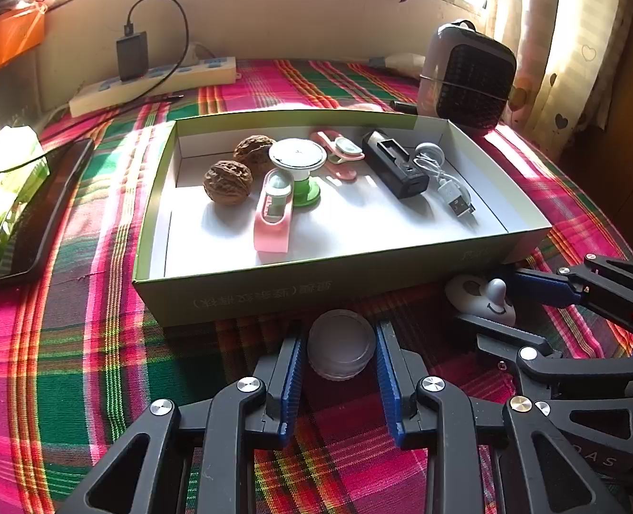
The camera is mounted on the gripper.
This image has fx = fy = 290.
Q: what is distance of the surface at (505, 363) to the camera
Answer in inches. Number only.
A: 3.9
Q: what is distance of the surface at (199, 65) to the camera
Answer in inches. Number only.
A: 12.7
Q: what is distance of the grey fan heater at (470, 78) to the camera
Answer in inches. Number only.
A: 9.8
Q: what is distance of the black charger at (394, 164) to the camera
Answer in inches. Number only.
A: 7.8
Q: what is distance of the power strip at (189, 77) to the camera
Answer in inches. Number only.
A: 12.1
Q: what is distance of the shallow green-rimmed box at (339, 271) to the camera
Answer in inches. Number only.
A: 4.7
